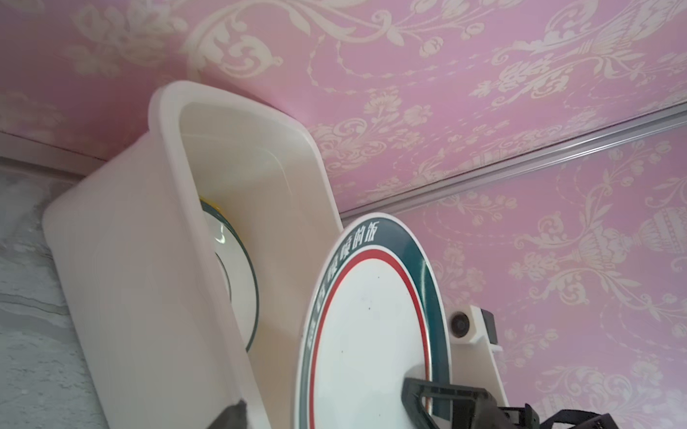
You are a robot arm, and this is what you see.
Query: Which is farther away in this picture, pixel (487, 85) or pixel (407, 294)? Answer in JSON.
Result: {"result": "pixel (487, 85)"}
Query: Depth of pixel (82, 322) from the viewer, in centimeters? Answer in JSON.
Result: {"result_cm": 27.9}
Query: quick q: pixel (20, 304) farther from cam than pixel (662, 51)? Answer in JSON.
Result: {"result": false}
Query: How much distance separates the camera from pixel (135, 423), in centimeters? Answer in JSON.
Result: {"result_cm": 26.7}
